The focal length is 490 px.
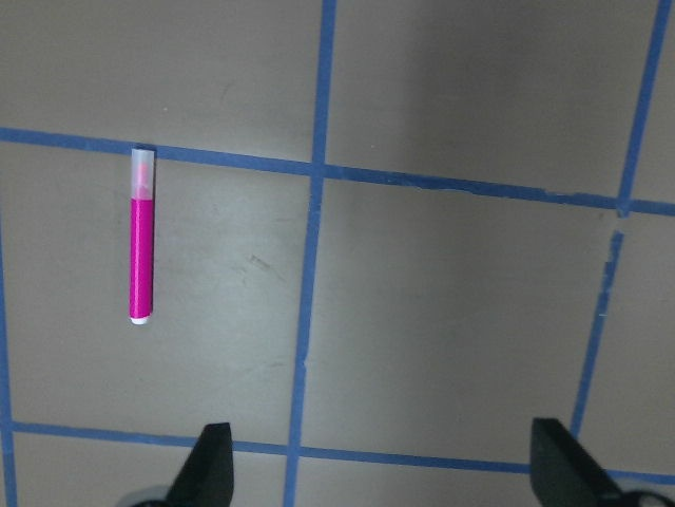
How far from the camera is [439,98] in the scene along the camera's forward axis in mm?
359

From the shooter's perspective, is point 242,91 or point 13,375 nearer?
point 242,91

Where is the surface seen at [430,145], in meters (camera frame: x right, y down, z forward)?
(0.067, -0.081, 0.367)

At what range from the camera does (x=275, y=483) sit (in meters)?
0.431

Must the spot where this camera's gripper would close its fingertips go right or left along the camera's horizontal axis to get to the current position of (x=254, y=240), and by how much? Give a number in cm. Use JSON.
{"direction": "left", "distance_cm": 8.0}

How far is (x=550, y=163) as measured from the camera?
1.222ft

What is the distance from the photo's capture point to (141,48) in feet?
1.136

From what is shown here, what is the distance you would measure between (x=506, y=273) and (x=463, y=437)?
0.496 ft

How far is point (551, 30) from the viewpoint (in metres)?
0.350

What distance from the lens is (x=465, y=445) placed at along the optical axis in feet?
1.402

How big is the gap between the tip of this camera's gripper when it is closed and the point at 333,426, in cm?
27.5

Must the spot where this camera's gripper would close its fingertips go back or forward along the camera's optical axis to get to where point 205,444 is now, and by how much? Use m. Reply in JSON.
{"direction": "back", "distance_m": 0.030}

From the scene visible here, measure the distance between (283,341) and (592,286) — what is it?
0.839ft

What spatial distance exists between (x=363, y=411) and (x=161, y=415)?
17.1cm

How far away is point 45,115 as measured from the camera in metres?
0.355

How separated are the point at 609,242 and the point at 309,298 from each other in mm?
243

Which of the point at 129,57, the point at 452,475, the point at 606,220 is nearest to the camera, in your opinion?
the point at 129,57

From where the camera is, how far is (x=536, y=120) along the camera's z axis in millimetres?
365

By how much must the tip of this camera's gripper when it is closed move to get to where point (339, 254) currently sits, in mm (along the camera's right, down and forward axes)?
(-14, -57, 224)

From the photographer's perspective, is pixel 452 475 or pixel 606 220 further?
pixel 452 475

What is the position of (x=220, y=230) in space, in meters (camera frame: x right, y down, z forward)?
(-0.094, -0.017, 0.378)

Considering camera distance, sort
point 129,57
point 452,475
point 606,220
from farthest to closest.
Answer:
1. point 452,475
2. point 606,220
3. point 129,57

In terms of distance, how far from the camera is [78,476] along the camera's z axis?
424mm

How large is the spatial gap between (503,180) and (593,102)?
8.5 cm

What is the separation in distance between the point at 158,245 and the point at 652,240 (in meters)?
0.390

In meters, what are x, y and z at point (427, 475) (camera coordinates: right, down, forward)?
(0.076, 0.198, 0.433)

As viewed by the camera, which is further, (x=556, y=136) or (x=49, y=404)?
(x=49, y=404)
